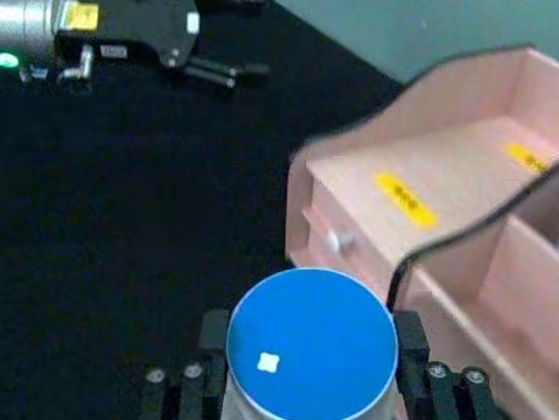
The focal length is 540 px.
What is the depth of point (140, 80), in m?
0.612
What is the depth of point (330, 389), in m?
0.139
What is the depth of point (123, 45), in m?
0.379
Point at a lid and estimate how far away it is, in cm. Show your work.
Pixel: (312, 348)
Edges: (227, 348), (397, 348)
Apparent span = 397 - 227 = 170 px
Real span ~ 4.6 cm
Depth = focal length * real span / apparent span = 540 * 4.6 / 170 = 14.6 cm
